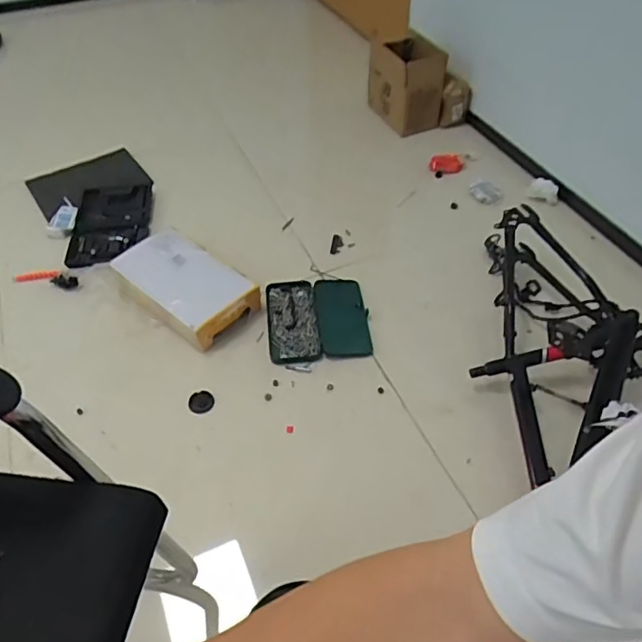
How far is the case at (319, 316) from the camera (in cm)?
138.2
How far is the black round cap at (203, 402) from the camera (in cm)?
122.6
